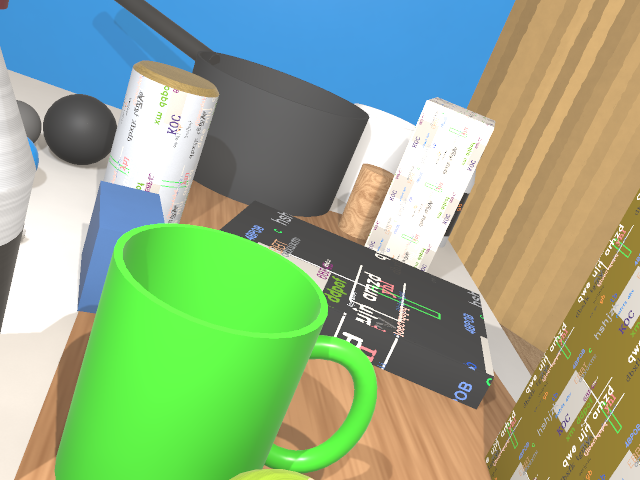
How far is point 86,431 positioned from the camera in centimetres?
23.3

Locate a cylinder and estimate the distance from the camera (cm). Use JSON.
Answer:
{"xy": [365, 201], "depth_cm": 65.9}

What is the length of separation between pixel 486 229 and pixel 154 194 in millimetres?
2830

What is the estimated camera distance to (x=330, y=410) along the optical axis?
0.37 meters

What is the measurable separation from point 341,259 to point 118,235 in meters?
0.21

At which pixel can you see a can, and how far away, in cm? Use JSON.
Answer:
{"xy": [162, 133], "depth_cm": 45.8}

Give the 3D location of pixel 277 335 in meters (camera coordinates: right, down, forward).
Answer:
(-0.015, 0.033, 0.216)

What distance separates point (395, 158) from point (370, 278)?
0.967ft

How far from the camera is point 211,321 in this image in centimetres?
29.6

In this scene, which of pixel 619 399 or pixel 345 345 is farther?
pixel 619 399

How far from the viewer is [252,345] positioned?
210 millimetres

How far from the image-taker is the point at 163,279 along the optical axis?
0.28 metres

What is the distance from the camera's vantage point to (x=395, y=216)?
1.914 ft

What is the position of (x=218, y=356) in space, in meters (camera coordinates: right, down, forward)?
(-0.034, 0.039, 0.209)

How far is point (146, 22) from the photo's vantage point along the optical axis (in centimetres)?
74.5

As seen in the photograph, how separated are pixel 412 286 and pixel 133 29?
605 millimetres

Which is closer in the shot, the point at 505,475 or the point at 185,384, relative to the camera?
the point at 185,384

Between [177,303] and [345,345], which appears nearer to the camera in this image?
[345,345]

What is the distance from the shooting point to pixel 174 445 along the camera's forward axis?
221 mm
